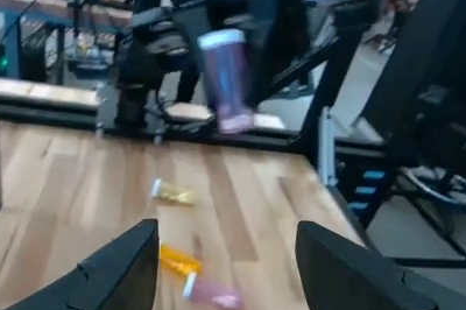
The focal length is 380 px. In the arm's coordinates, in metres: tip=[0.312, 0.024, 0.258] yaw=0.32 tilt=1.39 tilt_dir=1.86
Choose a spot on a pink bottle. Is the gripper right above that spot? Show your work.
Pink bottle: pixel (225, 77)
Spot straight below the gripper: below the picture
Error right in the picture ≈ 0.005 m
Error up in the picture ≈ 0.163 m
Picture right, in the arm's axes = (cos(yaw), sin(yaw)) = (cos(0.32), sin(0.32)) = (0.949, 0.315)
Picture up, in the arm's axes = (-sin(yaw), cos(yaw)) = (-0.315, 0.949)
Move = error right * picture right + error up * picture up = 0.005 * (0.949, 0.315) + 0.163 * (-0.315, 0.949) = (-0.047, 0.156) m
Goal = tip + move = (0.312, 0.024) + (-0.047, 0.156) = (0.265, 0.180) m
Length of the move = sqrt((-0.047)^2 + 0.156^2) = 0.163 m
Lined up (within 0.02 m)? 0.163 >= 0.02, so no
